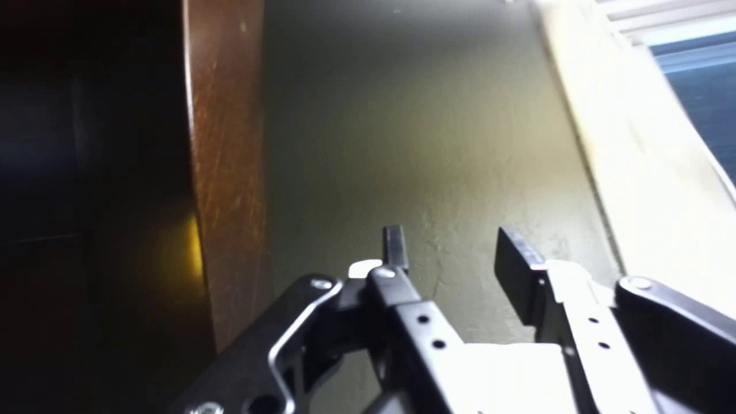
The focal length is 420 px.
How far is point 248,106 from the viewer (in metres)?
0.240

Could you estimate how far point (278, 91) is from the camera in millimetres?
485

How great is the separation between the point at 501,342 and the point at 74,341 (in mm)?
248

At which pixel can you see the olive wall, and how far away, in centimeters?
[425, 144], 39.7 centimeters

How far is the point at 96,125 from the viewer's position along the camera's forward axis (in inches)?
8.18

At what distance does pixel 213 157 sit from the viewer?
7.82 inches

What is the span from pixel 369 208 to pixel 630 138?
21.9cm

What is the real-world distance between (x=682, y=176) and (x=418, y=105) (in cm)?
24.0

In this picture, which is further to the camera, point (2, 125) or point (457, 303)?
point (457, 303)

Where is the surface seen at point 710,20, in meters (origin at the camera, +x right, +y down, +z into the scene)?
(0.355, -0.197, 0.441)

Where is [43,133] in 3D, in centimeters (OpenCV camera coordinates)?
(-16.8, -3.9, 21.6)

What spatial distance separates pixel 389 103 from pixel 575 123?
0.582 feet

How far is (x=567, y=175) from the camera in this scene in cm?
34.1

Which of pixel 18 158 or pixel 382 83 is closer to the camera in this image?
pixel 18 158

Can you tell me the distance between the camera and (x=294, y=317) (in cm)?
10.3

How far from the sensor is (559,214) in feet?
1.065

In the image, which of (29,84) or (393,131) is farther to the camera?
(393,131)

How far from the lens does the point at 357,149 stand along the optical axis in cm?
41.4
